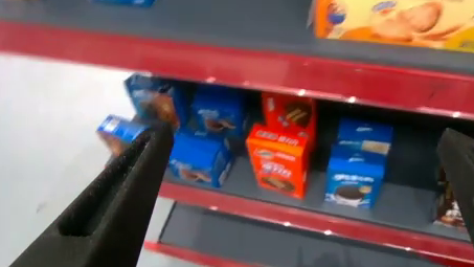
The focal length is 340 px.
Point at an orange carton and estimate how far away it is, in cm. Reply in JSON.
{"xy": [276, 148], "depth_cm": 58.6}
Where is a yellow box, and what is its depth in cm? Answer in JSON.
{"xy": [437, 5], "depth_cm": 30.0}
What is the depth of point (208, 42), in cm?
36.5
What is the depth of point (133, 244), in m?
0.099
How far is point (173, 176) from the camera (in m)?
0.776
